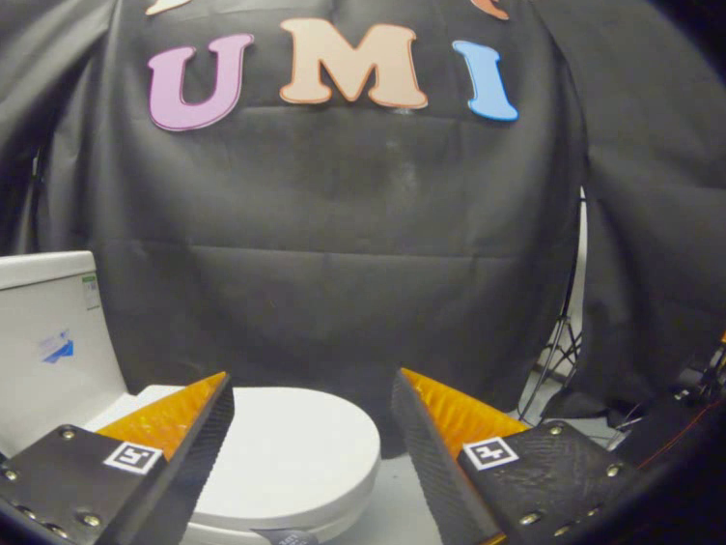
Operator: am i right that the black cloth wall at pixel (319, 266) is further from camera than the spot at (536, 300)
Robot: no
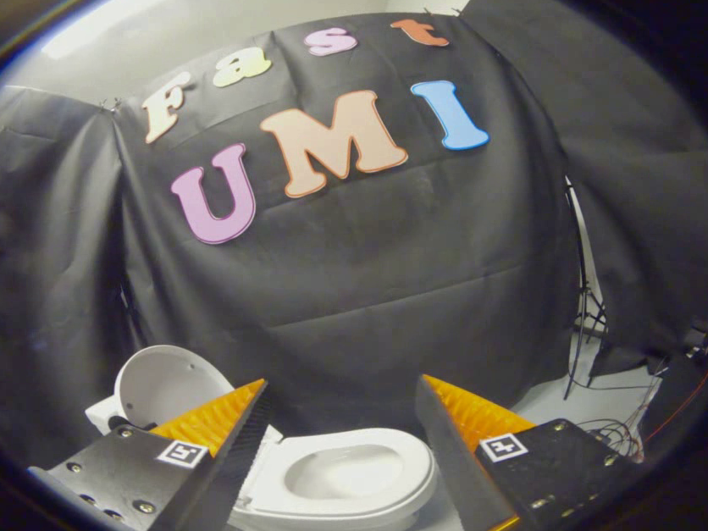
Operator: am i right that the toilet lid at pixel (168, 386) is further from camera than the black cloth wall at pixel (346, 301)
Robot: no
